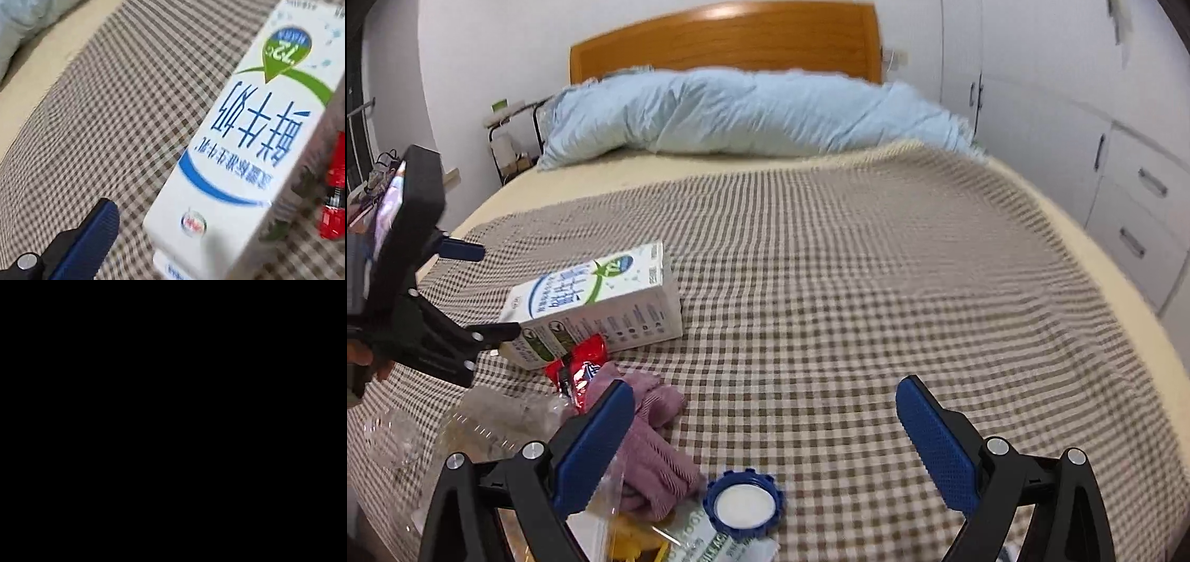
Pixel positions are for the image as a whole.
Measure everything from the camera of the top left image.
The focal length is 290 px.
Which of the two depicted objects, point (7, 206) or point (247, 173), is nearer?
point (247, 173)

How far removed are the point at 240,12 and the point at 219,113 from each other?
0.195 meters

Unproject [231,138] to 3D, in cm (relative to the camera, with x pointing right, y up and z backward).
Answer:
(3.7, 0.1, -18.1)

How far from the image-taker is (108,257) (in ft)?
0.990

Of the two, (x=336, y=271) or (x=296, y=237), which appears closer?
(x=336, y=271)

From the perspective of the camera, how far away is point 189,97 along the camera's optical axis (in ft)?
1.030

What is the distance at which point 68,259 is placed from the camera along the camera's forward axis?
0.087 meters

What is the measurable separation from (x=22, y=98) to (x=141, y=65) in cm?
43.0

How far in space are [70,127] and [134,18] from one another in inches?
8.23

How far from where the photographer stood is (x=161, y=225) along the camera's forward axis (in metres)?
0.190

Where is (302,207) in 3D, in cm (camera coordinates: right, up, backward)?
(9.4, -5.2, -19.6)

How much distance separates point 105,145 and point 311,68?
0.908 feet

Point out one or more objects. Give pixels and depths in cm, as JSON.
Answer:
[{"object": "white milk carton", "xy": [262, 150], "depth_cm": 16.5}]

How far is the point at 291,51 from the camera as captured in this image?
0.175 metres

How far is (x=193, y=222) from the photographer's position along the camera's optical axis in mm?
177

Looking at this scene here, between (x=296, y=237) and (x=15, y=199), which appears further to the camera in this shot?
(x=15, y=199)

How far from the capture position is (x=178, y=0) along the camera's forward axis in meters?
0.410

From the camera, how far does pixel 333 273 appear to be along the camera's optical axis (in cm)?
17.0
